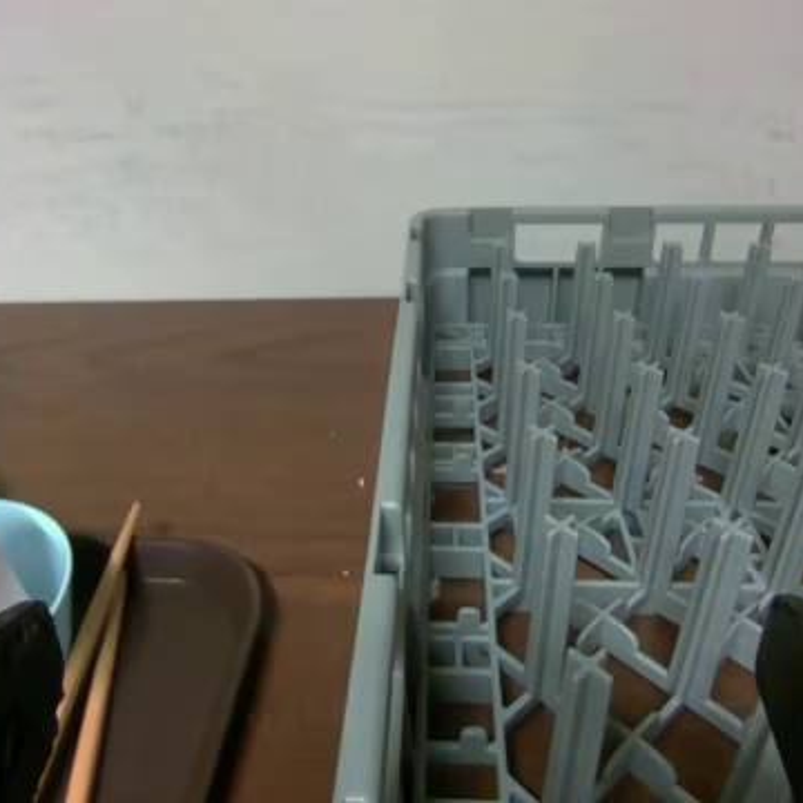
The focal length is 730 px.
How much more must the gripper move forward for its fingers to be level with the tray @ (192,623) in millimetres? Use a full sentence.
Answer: The fingertips would draw level with the tray @ (192,623) after a forward move of 173mm.
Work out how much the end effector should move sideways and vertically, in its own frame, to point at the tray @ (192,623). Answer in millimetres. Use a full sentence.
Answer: In the gripper's own frame, pointing the fingers straight at the tray @ (192,623) calls for a shift of 88mm to the left and 148mm down.
